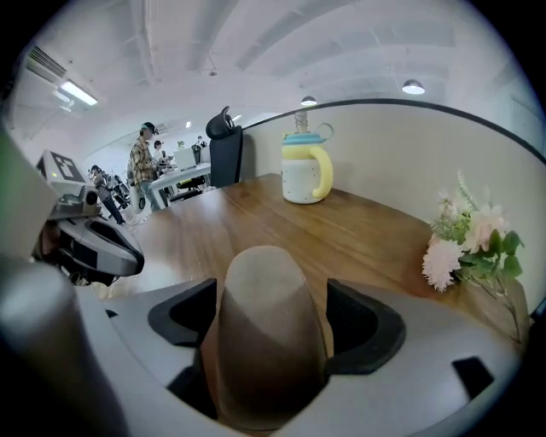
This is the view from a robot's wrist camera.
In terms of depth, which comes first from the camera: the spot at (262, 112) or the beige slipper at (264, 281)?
beige slipper at (264, 281)
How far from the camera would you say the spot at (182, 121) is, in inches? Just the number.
110.2
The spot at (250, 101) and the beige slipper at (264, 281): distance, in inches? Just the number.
195.1
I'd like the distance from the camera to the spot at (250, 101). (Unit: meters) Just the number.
3.278
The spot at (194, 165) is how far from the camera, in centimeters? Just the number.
155.7
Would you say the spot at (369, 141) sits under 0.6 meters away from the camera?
Yes.
